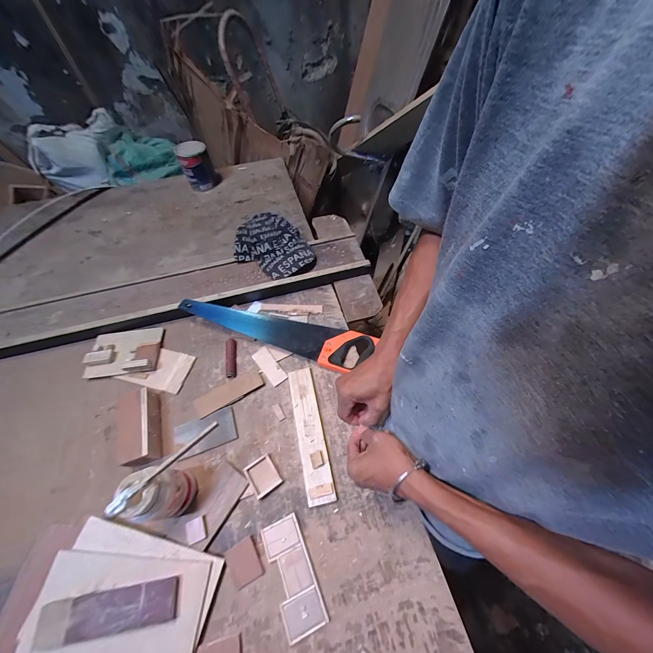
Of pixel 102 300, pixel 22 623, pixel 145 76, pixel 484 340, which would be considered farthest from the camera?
pixel 145 76

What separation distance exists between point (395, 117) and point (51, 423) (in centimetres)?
128.8

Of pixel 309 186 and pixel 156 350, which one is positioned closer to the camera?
pixel 156 350

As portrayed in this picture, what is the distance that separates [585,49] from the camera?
0.14 meters

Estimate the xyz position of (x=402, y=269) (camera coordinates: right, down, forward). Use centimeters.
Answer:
(38.0, -28.6, 137.6)

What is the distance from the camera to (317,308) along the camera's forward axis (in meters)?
0.75

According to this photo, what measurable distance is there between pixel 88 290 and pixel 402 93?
1.36m

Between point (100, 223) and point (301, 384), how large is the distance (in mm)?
1020

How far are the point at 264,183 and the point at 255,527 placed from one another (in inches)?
44.17

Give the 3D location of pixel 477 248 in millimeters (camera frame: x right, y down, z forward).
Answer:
(113, -58, 205)

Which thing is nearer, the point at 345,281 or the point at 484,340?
the point at 484,340

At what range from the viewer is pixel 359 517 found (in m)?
0.51

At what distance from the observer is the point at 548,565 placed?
247mm

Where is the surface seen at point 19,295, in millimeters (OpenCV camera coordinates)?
(-943, -94, 842)

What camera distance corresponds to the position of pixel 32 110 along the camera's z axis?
5.704 ft

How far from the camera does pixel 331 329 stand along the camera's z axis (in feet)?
2.30

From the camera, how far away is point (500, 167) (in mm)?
193

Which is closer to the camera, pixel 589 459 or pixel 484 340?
pixel 589 459

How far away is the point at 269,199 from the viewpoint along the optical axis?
104.6cm

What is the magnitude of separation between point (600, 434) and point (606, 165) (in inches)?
5.60

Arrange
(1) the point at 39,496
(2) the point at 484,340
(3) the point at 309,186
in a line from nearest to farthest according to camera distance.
1. (2) the point at 484,340
2. (1) the point at 39,496
3. (3) the point at 309,186

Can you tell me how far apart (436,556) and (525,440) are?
0.41m

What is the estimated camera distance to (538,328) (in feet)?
0.62
